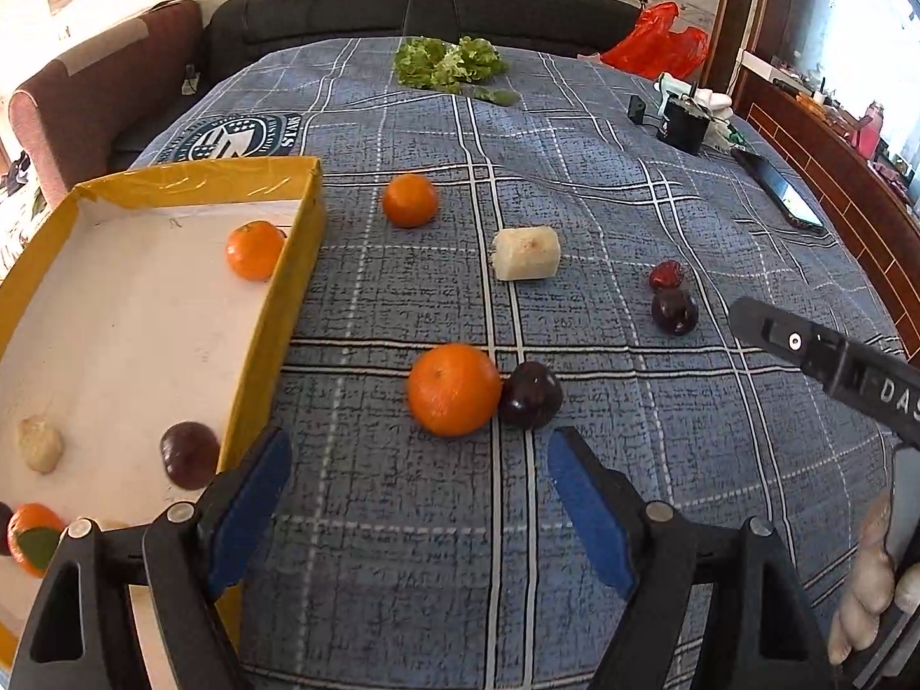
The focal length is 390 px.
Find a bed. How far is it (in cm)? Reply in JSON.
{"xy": [613, 184], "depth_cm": 27.7}
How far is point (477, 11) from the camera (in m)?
1.03
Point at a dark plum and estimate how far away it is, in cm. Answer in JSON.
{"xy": [530, 395], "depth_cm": 15.3}
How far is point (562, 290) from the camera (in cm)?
21.2
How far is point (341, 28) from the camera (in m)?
1.07
